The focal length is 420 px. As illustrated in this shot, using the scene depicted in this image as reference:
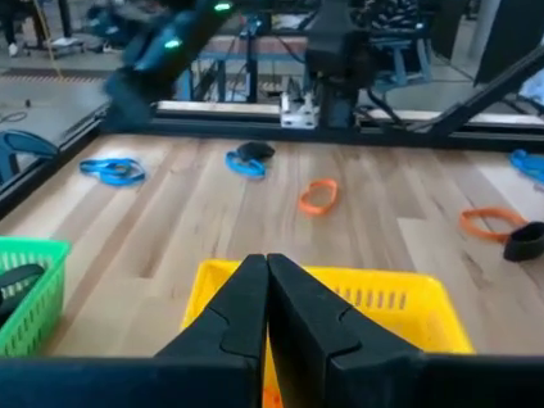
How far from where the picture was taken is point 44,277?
251 mm

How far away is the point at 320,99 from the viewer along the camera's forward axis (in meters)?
0.615

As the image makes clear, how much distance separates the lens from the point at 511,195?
0.502 meters

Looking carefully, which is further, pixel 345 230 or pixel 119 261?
pixel 345 230

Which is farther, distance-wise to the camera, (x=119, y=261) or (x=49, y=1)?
(x=49, y=1)

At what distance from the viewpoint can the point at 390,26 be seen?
55.7 centimetres

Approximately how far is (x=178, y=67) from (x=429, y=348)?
0.321 m

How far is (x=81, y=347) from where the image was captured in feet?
0.901

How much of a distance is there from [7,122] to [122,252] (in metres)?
3.577

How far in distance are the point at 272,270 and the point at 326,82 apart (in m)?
0.538

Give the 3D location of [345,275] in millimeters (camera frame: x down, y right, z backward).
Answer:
(45, 46, -270)

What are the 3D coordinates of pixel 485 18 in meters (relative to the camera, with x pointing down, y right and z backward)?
(-1.643, 1.880, -3.845)

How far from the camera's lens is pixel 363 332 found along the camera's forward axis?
6.7 cm

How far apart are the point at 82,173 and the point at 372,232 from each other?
1.170 ft

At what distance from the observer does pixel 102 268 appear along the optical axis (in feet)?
1.145

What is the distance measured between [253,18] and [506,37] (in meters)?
3.038

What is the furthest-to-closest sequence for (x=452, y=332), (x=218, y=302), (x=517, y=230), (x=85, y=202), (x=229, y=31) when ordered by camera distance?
(x=229, y=31) → (x=85, y=202) → (x=517, y=230) → (x=452, y=332) → (x=218, y=302)

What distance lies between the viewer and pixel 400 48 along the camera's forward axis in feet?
1.878

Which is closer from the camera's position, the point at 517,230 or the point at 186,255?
the point at 186,255

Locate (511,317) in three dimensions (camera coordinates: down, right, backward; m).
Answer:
(0.085, 0.177, -0.327)

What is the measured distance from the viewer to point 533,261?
39.2 centimetres

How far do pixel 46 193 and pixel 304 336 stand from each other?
1.558 ft

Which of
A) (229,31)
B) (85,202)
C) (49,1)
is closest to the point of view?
(85,202)
